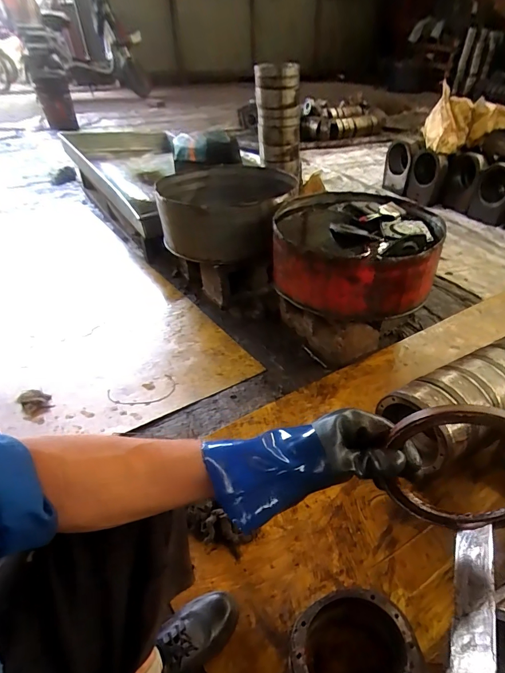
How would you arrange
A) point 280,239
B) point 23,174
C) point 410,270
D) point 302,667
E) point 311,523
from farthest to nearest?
1. point 23,174
2. point 280,239
3. point 410,270
4. point 311,523
5. point 302,667

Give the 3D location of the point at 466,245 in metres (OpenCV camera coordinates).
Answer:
(1.134, -0.430, 2.054)

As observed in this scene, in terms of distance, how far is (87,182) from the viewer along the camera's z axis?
218.0 centimetres

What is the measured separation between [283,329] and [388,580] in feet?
3.152

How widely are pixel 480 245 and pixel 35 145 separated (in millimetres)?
2429

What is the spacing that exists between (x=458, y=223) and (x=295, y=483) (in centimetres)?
232.8

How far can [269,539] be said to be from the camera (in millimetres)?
794

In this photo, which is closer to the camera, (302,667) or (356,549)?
(302,667)

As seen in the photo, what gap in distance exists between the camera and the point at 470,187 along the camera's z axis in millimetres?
2284

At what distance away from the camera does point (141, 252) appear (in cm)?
186.1

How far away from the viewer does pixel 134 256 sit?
1880mm

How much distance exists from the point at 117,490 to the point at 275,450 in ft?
0.507

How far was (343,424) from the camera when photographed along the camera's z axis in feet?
1.182

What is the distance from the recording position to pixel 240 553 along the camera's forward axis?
0.765m

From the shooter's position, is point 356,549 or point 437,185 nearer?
point 356,549

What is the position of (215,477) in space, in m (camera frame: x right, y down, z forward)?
(-0.034, 0.141, 0.352)

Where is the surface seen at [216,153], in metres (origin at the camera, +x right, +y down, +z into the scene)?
(-0.115, -0.666, 1.771)

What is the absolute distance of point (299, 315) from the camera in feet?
4.759

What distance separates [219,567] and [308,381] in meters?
0.675

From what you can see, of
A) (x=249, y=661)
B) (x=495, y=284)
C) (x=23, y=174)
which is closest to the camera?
(x=249, y=661)

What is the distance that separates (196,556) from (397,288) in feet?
2.979

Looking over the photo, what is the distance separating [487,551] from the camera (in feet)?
1.003

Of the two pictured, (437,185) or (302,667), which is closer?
(302,667)
